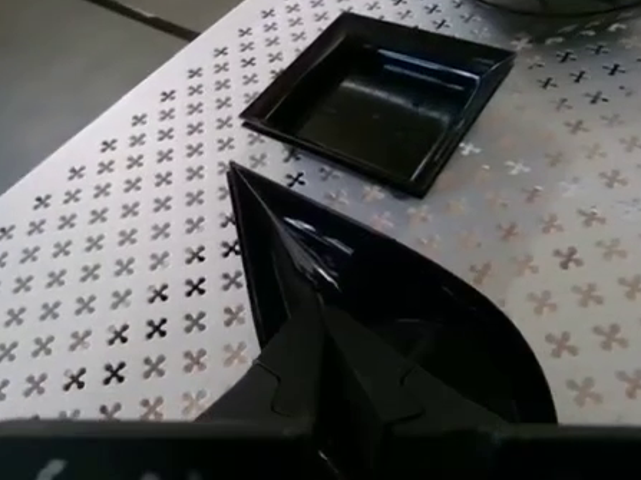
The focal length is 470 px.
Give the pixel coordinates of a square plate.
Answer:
(379, 98)

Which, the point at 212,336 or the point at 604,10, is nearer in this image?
the point at 212,336

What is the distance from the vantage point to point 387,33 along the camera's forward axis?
153mm

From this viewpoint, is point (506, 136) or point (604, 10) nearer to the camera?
point (506, 136)

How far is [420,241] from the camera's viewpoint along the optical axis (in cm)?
11.9

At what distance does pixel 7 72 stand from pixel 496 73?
7.918ft

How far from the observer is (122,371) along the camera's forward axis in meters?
0.113

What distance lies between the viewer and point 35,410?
0.110 meters

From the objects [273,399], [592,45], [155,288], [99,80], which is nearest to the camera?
[273,399]

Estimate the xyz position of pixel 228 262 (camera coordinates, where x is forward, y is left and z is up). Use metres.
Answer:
(0.121, 0.024, -0.006)

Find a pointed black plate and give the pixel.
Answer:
(397, 331)

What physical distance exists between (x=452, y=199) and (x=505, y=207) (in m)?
0.013

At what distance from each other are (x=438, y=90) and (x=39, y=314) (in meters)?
0.132

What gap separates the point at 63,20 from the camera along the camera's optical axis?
2127 mm

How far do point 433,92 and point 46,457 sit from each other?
0.135 meters

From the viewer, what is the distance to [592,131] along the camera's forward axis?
0.131 metres

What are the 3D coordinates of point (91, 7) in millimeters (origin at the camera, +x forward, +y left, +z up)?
(2159, 1103, 1117)

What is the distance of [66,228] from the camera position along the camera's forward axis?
14.1cm

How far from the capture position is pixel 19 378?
115mm
